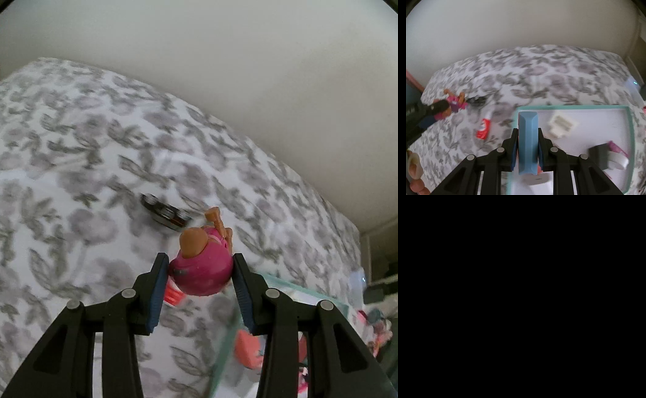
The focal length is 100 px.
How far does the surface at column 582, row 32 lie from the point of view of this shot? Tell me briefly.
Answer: 11.9 in from the camera.
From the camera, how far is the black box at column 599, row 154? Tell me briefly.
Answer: That's 4.4 in.
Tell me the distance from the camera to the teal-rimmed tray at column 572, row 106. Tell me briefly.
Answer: Somewhere near 7.4 in.
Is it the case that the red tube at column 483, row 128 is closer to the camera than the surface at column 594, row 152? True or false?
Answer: false
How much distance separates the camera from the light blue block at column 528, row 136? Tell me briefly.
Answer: About 3.4 in from the camera.
